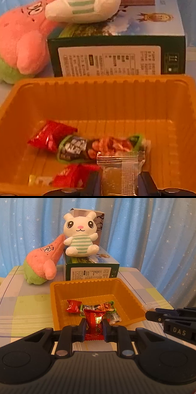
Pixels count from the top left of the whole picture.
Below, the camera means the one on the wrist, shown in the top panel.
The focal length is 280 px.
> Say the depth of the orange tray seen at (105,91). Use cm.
41.2 cm
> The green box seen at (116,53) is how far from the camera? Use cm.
40.0 cm
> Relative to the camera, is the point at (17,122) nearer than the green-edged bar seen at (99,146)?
No
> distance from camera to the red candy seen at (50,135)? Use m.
0.374 m
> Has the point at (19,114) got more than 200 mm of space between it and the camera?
Yes
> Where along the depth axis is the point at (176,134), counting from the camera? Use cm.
38.5 cm
